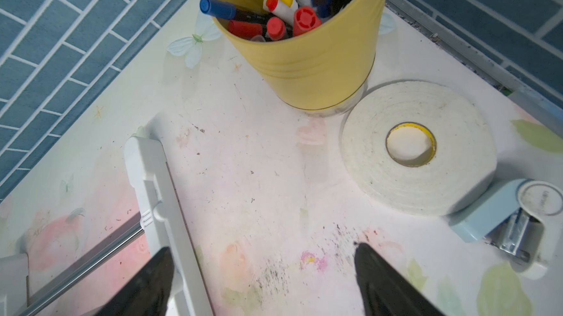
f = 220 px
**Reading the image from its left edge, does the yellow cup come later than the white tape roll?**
No.

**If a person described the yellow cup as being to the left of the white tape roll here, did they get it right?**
Yes.

